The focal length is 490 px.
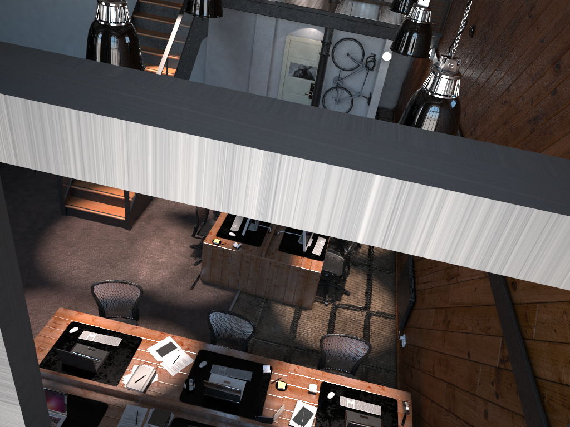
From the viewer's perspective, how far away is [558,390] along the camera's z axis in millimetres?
2786

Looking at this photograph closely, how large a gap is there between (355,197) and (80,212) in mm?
8631

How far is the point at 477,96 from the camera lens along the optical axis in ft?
19.3

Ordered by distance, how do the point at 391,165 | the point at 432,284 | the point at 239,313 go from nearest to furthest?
the point at 391,165 → the point at 432,284 → the point at 239,313

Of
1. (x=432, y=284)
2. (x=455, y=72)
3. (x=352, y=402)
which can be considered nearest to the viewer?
(x=455, y=72)

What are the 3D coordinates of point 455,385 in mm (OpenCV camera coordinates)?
(1537, 1557, 4461)

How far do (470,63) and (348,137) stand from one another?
6.98 metres

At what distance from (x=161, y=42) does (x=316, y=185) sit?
9579 mm

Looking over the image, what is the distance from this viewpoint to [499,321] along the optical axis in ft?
12.5

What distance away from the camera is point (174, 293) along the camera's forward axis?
23.6 ft

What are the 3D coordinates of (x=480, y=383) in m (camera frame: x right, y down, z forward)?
(1.54, 1.34, 3.90)

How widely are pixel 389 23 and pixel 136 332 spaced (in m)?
7.28

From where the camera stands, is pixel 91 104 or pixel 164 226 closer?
pixel 91 104

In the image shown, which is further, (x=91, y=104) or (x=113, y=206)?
(x=113, y=206)

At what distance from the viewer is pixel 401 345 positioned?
6.88 m

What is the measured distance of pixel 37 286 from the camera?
273 inches

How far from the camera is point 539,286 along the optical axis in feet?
10.8

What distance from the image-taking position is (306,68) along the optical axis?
461 inches

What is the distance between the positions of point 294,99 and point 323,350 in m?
7.86

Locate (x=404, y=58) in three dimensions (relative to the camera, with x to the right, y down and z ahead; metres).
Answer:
(3.38, -4.39, 13.93)

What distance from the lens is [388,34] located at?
9.64 meters

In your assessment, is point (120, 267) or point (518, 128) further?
point (120, 267)

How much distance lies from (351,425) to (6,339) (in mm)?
4682
